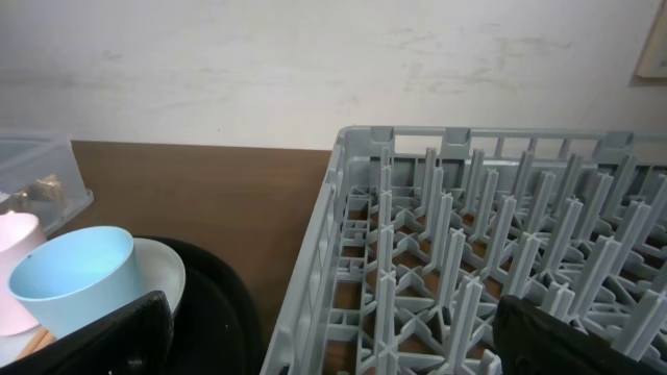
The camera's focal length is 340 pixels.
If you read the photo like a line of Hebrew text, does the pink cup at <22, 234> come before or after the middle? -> After.
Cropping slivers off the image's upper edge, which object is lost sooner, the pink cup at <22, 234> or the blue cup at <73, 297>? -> The pink cup.
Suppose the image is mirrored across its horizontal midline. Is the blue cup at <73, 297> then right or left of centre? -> Left.
